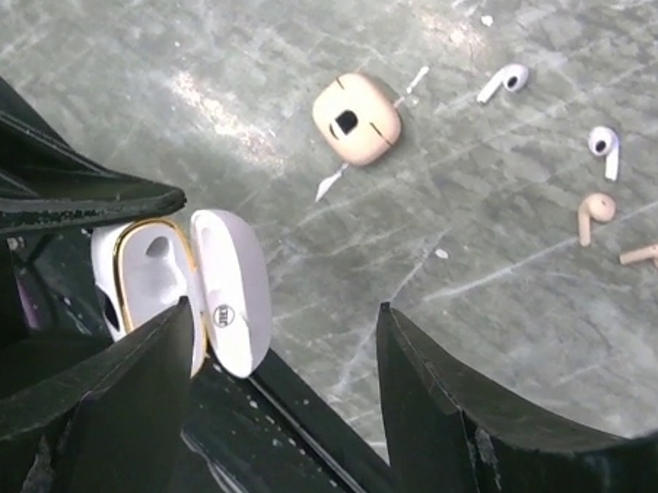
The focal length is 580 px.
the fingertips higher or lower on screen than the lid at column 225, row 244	lower
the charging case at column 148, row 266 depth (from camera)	158 millimeters
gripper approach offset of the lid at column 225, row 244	21 millimeters
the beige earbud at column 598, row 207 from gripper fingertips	249 millimeters
